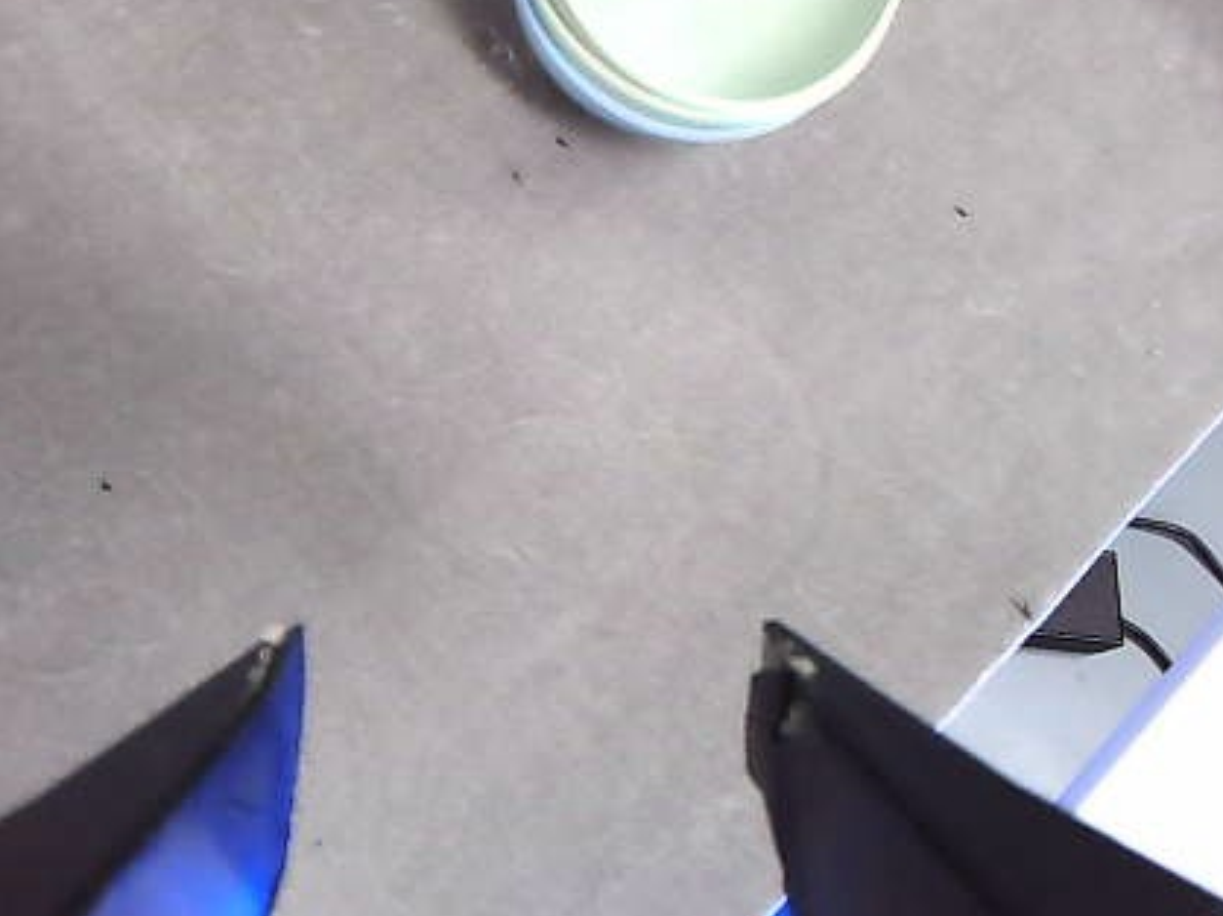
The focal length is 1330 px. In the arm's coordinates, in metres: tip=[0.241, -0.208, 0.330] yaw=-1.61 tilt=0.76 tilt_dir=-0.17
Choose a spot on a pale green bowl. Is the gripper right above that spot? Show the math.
Pale green bowl: at (738, 7)
Spot straight below the gripper: (414, 871)
Gap right in the image ≈ 0.110 m
Gap up in the image ≈ 0.305 m
Image right, in the arm's axes = (cos(yaw), sin(yaw)) = (cos(-1.61), sin(-1.61)) = (-0.039, -0.999)
Image up, in the arm's axes = (-sin(yaw), cos(yaw)) = (0.999, -0.039)
Move = gap right · image right + gap up · image up = 0.110 · (-0.039, -0.999) + 0.305 · (0.999, -0.039) = (0.300, -0.122) m
Target = tip + move = (0.241, -0.208) + (0.300, -0.122) = (0.541, -0.330) m
Length of the move = √(0.300² + (-0.122)²) = 0.324 m
Lined up (within 0.02 m)? 0.324 ≥ 0.02, so no
